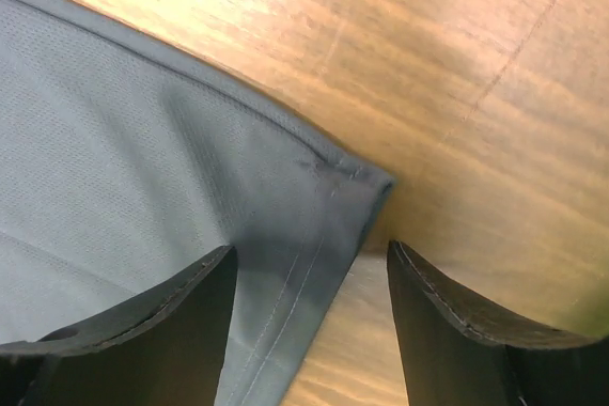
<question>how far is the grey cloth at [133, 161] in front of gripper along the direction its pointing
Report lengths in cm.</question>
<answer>about 2.6 centimetres</answer>
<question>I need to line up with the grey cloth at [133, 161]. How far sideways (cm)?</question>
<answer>left: 6.4 centimetres</answer>
